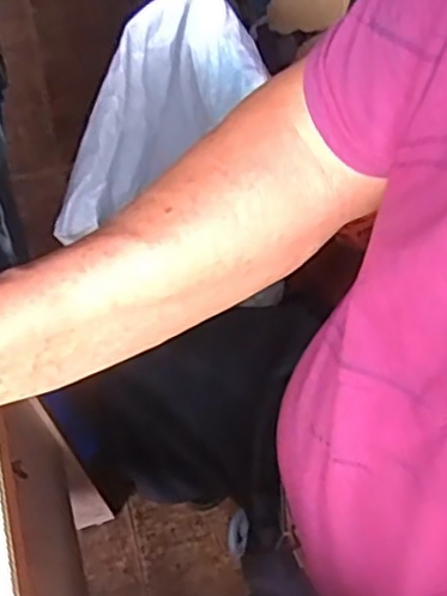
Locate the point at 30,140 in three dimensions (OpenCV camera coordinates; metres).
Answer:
(-0.425, -0.348, 1.643)

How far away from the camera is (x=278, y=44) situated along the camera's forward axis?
1.21m

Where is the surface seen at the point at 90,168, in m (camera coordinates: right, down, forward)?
(-0.145, -0.142, 0.808)

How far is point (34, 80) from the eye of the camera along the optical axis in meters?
1.67

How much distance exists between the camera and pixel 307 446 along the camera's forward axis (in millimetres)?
397

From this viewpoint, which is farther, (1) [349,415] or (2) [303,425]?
(2) [303,425]

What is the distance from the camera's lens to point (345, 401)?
360mm

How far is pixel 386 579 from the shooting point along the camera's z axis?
357 millimetres

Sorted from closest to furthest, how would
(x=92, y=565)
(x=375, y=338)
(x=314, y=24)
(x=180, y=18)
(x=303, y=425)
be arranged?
(x=375, y=338) → (x=303, y=425) → (x=180, y=18) → (x=314, y=24) → (x=92, y=565)

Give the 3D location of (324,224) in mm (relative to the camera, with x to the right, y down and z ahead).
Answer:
(56, -40, 385)

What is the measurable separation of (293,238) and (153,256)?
76 mm

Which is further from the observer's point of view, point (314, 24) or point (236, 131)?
point (314, 24)

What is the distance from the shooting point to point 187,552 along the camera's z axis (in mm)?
1093

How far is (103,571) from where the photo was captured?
108.4 cm

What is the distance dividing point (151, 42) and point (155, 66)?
1.27 inches

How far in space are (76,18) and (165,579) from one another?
1.32 metres

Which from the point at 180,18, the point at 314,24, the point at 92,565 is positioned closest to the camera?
the point at 180,18

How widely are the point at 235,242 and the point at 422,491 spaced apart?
0.15 m

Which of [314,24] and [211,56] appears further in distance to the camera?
[314,24]

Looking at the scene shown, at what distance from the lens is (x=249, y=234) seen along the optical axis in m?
0.36

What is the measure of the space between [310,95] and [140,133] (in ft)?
1.83

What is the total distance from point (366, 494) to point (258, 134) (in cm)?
19.2

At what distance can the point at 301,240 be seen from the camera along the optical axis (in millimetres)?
386
